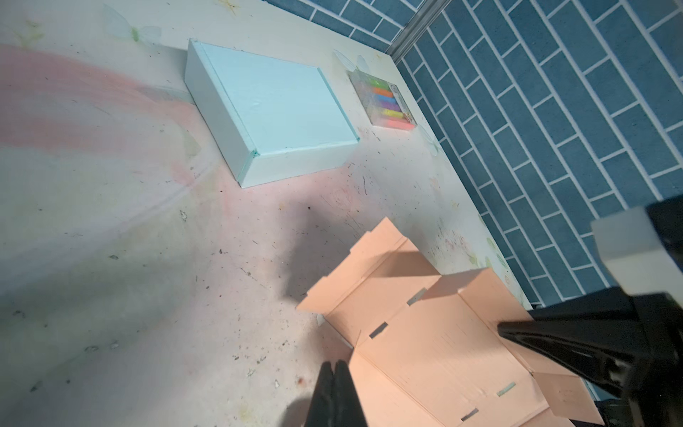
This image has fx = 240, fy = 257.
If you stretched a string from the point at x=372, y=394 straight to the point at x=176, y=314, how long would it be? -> Around 177 mm.
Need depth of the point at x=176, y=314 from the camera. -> 157 mm from the camera.
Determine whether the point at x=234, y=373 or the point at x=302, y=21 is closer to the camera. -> The closer one is the point at x=234, y=373.
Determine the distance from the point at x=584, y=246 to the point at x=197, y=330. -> It's about 759 mm.
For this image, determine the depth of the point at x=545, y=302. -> Approximately 613 mm.
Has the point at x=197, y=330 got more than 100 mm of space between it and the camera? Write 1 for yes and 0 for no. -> 1
